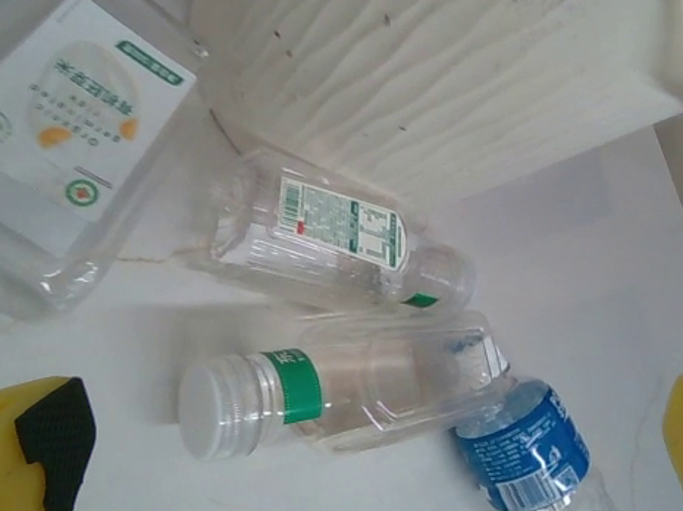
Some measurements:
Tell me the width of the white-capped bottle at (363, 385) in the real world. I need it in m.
approximately 0.066 meters
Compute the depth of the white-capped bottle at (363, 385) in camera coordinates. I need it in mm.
approximately 317 millimeters
